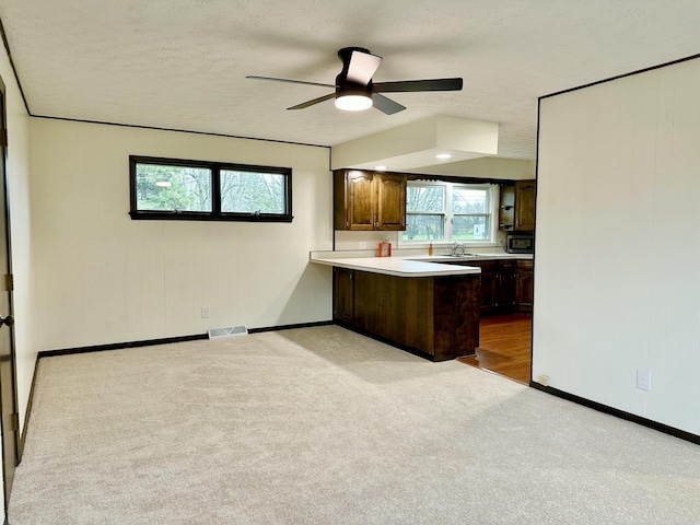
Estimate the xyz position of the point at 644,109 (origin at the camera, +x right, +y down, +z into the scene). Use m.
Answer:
(1.85, -0.96, 3.01)

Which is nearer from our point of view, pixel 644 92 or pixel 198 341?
pixel 644 92

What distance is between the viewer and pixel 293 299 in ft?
19.6

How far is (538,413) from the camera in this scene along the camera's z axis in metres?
3.27

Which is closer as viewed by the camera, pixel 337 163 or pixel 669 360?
pixel 669 360

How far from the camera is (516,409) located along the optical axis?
334 centimetres

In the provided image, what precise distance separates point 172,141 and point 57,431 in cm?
316

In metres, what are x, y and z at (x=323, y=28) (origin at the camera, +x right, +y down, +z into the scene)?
(-0.14, -1.20, 2.47)

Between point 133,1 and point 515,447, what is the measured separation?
3037 mm

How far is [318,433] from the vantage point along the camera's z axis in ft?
9.67

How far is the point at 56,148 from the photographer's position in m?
4.54

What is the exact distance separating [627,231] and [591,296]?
52cm

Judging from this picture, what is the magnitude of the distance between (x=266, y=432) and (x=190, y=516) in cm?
89

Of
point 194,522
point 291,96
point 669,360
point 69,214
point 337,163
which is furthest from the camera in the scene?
point 337,163

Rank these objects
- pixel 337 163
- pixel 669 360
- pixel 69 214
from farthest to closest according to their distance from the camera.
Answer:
pixel 337 163
pixel 69 214
pixel 669 360

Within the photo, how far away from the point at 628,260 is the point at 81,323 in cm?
481

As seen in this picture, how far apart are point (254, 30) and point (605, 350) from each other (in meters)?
3.01

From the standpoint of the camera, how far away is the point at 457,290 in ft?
15.0

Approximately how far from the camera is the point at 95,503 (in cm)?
219

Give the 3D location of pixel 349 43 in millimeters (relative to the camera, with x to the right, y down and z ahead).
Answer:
(-3, -1212, 2645)

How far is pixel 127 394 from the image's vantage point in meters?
3.63

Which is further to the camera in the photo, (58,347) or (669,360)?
(58,347)

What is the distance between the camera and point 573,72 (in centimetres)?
311
